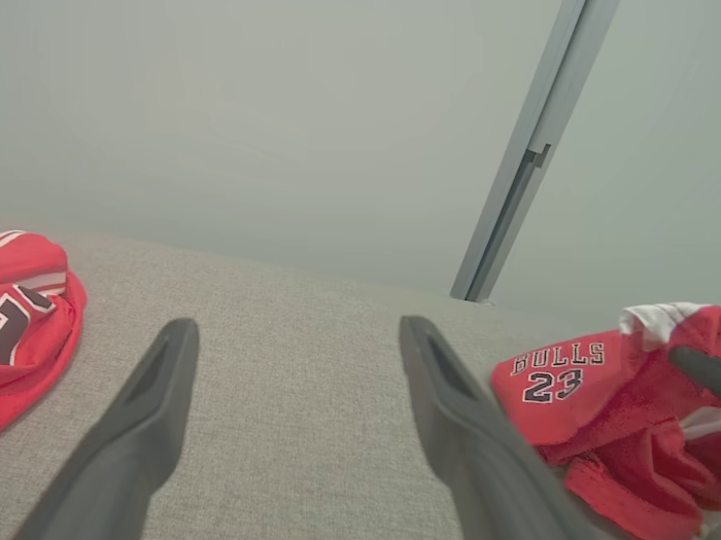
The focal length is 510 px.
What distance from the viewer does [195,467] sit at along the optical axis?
24.2 centimetres

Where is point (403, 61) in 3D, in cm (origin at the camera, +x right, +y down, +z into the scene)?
(5.4, -26.7, 65.2)

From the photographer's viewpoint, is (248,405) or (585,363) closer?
(248,405)

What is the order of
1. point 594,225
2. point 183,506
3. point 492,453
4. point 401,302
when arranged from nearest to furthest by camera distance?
1. point 492,453
2. point 183,506
3. point 401,302
4. point 594,225

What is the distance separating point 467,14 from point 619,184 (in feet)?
1.10

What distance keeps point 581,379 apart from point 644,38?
572 millimetres

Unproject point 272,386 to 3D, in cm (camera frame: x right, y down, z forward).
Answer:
(-5.4, 7.2, 31.0)

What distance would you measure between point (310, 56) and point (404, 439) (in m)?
0.50

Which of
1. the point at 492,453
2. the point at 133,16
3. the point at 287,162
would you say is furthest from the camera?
the point at 287,162

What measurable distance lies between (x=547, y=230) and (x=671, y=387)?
0.56 metres

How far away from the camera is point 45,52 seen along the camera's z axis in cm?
57.6

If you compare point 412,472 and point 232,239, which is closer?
point 412,472

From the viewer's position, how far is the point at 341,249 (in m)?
0.75

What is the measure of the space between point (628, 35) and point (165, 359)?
2.538 ft

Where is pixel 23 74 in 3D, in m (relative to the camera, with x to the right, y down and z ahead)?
(-0.419, -0.244, 0.582)

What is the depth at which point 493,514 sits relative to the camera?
68mm

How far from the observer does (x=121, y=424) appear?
0.240ft

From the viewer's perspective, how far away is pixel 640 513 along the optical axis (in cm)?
27.6

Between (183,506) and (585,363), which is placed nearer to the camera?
(183,506)

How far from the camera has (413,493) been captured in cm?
26.7

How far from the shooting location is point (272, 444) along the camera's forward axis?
268mm

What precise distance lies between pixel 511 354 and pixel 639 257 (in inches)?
19.84

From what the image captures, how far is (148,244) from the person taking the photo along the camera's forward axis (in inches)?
17.88
